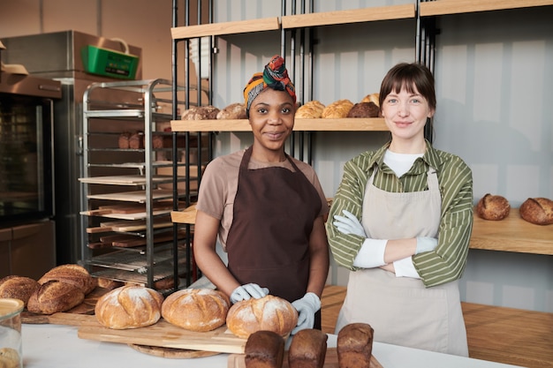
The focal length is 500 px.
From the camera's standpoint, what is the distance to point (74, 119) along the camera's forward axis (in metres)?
3.68

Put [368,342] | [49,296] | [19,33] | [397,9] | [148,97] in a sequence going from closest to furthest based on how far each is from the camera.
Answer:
1. [368,342]
2. [49,296]
3. [397,9]
4. [148,97]
5. [19,33]

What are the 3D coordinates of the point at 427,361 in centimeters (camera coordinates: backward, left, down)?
(-106, -32, 37)

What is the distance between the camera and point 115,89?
3.80m

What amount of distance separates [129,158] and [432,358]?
3.20 metres

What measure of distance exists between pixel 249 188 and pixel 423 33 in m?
1.24

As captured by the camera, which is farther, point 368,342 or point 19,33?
point 19,33

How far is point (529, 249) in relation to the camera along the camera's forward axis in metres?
1.90

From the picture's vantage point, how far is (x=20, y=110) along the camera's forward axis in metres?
3.50

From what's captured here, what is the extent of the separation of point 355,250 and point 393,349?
38cm

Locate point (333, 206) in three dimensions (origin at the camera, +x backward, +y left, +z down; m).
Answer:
(-1.57, -0.18, 0.07)

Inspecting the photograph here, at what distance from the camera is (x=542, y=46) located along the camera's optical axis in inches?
92.0

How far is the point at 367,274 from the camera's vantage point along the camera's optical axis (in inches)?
59.7

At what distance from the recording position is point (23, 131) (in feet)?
11.6

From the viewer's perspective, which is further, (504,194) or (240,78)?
(240,78)

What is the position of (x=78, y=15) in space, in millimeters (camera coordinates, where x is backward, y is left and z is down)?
(-4953, 1949, -1658)

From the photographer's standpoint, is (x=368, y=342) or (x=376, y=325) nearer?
(x=368, y=342)

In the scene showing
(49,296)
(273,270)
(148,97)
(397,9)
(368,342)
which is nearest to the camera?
(368,342)

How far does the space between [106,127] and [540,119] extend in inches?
111

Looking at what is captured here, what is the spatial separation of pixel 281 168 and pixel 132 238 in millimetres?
1862

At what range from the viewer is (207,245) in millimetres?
1522

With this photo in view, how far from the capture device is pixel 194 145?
3479 mm

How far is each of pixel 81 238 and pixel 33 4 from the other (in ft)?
8.80
